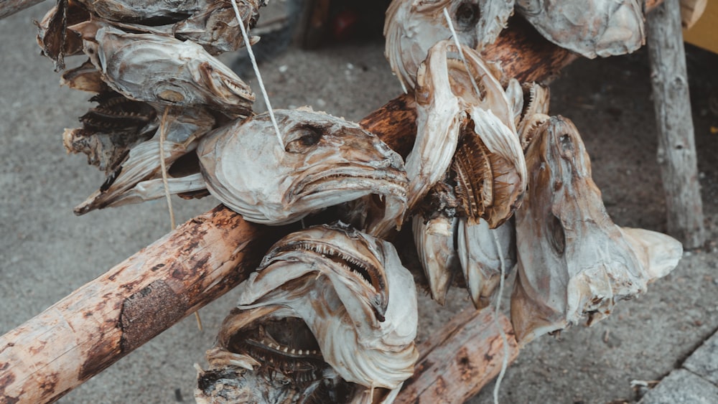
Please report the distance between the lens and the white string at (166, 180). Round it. 41 inches
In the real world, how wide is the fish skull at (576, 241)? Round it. 6 inches
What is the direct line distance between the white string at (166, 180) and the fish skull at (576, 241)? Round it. 15 inches
